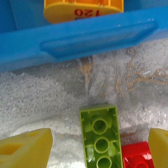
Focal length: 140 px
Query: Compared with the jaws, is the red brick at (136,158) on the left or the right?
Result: right
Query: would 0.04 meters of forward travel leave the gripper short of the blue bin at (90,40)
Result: No
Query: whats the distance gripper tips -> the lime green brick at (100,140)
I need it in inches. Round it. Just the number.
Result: 1
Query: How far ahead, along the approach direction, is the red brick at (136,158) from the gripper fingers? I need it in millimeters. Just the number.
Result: 11
